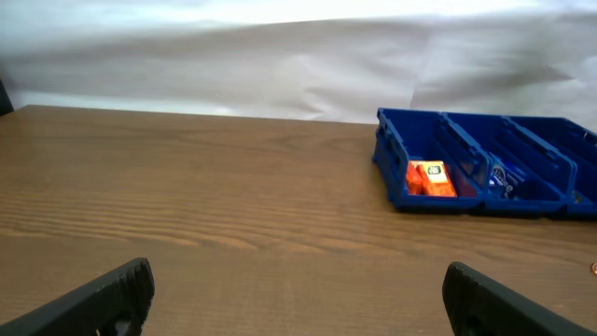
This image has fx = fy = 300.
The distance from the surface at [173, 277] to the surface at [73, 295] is 235 mm.
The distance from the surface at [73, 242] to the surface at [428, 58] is 595 mm.
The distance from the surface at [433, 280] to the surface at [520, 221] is 176 mm.
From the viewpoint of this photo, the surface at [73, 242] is 319 mm away.
